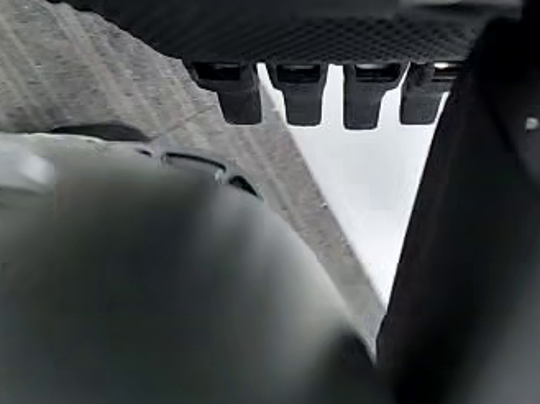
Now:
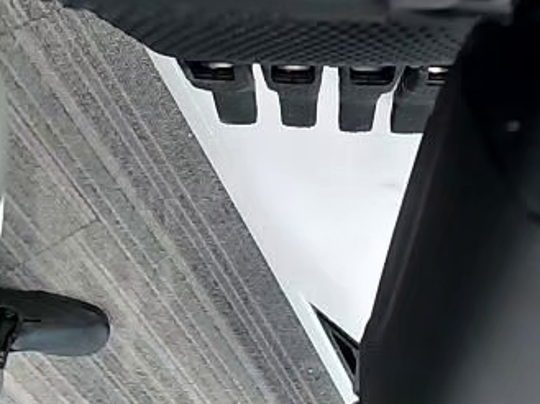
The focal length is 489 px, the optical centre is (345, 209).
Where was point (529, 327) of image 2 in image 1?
on the gripper
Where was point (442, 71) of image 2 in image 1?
on the gripper
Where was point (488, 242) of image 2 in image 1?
on the gripper
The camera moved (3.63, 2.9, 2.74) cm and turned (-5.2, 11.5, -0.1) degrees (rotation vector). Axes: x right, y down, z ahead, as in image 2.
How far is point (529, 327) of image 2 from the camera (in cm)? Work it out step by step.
In image 1: it moves with the camera, so can't triangulate
Estimated depth ~ 4.0 cm
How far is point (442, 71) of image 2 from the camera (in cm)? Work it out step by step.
In image 1: it moves with the camera, so can't triangulate
Estimated depth ~ 10.8 cm
